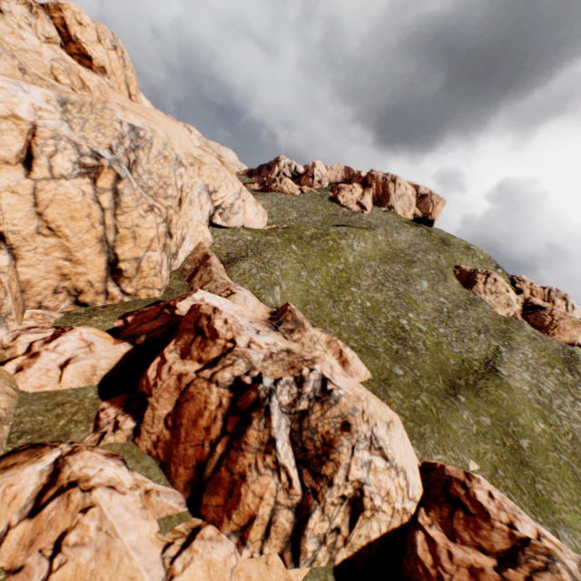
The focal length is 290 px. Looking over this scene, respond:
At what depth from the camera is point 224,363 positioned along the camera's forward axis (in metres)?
16.8

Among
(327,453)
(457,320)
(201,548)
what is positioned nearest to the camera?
(201,548)

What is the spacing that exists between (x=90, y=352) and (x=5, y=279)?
21.6ft

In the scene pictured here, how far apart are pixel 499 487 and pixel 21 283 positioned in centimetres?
3675

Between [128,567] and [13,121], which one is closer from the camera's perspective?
[128,567]

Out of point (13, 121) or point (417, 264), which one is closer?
point (13, 121)

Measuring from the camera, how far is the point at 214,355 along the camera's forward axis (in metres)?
17.5

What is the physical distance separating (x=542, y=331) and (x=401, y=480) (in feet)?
186

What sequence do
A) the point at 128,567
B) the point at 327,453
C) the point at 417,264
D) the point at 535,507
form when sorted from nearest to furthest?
1. the point at 128,567
2. the point at 327,453
3. the point at 535,507
4. the point at 417,264

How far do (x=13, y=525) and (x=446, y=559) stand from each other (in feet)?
56.4

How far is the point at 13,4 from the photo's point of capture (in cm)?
2962

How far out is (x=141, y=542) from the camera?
11.4 metres

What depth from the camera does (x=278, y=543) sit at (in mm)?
12836

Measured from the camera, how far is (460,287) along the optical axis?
62.6 m

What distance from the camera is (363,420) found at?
49.7 ft

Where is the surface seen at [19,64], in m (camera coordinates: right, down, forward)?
(-21.40, -17.88, 22.94)

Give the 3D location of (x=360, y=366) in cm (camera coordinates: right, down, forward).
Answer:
(682, 735, 2816)

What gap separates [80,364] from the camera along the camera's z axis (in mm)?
17906

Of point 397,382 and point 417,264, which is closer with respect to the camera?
point 397,382

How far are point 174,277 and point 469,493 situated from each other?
100 ft

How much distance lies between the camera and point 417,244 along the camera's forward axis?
7469 centimetres

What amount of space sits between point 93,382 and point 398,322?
37186mm

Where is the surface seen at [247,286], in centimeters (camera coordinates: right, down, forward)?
(-503, -48, 3391)
